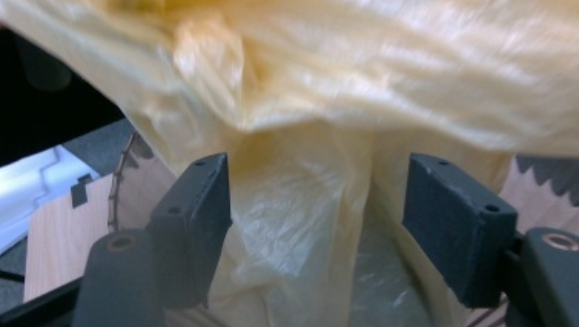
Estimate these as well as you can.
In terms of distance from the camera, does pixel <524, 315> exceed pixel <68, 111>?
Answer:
No.
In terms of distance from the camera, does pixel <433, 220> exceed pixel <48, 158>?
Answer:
No.
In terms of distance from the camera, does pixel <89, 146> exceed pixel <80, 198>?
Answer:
Yes.
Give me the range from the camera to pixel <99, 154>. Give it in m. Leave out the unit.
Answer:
1.45
